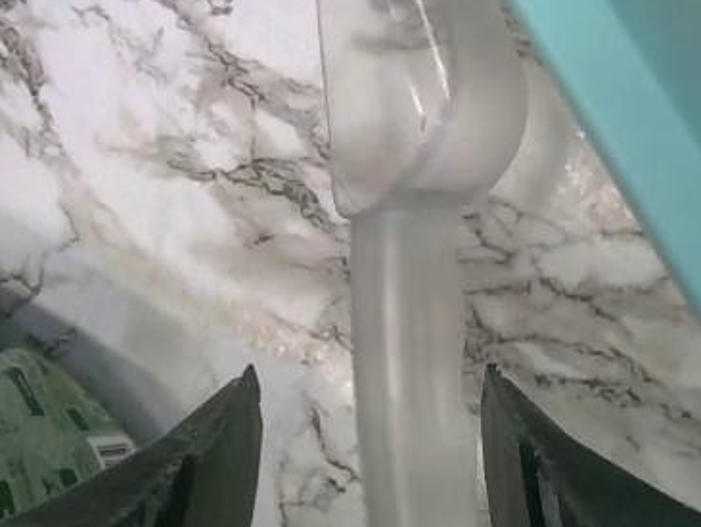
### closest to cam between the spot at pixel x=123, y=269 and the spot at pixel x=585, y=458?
The spot at pixel x=585, y=458.

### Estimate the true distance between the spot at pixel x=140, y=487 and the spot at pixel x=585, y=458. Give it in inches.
2.3 inches.

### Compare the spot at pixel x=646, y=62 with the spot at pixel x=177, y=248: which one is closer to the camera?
The spot at pixel x=646, y=62.

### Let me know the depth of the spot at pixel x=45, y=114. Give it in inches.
11.9 inches.

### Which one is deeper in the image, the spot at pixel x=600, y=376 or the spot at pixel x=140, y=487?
The spot at pixel x=600, y=376.

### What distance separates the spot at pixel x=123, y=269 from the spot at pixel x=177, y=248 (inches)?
1.0 inches.

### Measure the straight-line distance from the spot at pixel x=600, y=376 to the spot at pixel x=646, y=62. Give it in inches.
4.5 inches.

